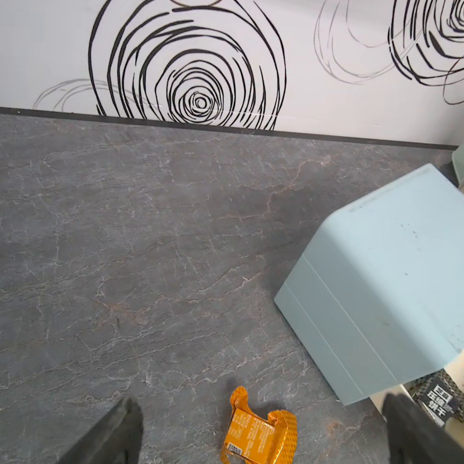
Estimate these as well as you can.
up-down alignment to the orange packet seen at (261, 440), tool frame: 20cm down.
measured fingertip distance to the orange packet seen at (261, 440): 23cm.
